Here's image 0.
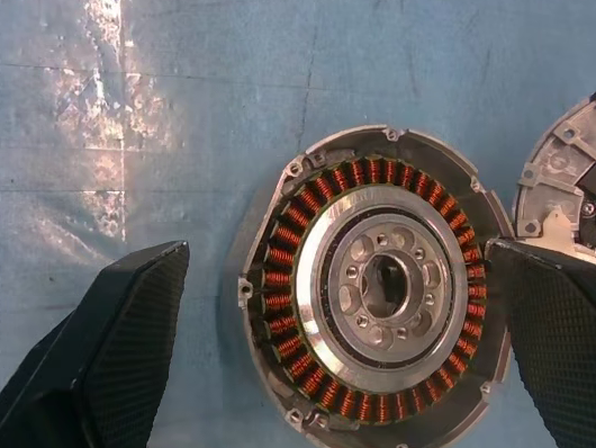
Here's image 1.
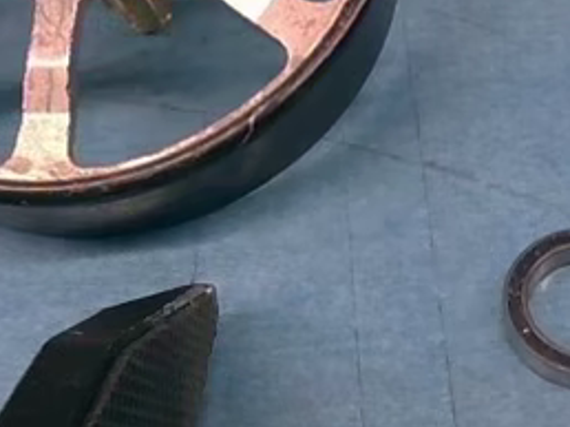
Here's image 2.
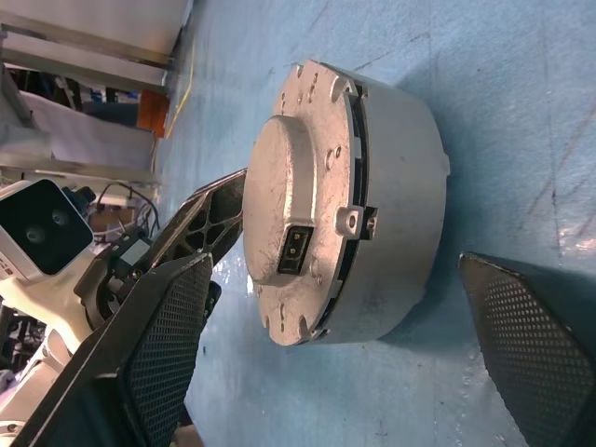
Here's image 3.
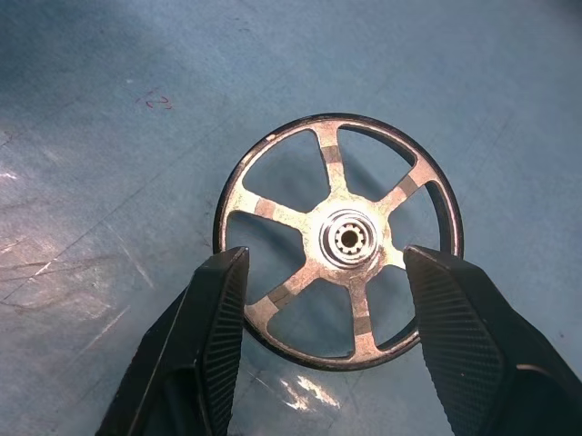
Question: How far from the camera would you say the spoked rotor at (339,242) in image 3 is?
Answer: 11.2cm.

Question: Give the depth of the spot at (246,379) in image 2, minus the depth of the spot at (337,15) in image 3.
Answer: 3.6cm.

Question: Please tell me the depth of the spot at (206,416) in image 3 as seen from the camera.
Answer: 6.6cm.

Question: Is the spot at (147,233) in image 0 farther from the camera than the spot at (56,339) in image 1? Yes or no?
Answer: Yes.

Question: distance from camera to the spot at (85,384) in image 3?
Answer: 11.5cm.

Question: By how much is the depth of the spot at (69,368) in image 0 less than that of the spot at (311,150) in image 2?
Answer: 4.2cm.

